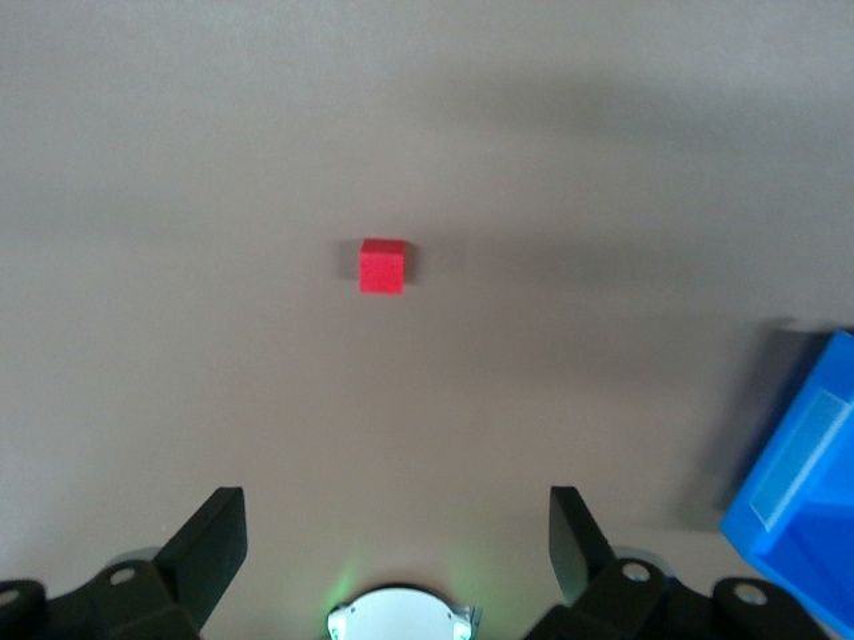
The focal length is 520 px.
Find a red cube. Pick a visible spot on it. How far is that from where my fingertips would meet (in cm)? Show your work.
Where the fingertips would meet: pixel (398, 521), depth: about 16.4 cm
Red cube: pixel (380, 256), depth: about 40.0 cm
Forward = object depth - fingertip depth = 40.0 - 16.4 = 23.6 cm
Right of the fingertips: about -2.8 cm
Down from the fingertips: about -11.6 cm
Distance = sqrt(forward^2 + right^2 + down^2) = sqrt(23.6^2 + (-2.8)^2 + (-11.6)^2) = 26.4 cm
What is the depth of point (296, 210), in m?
0.422
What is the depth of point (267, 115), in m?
0.383
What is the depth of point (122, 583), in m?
0.102
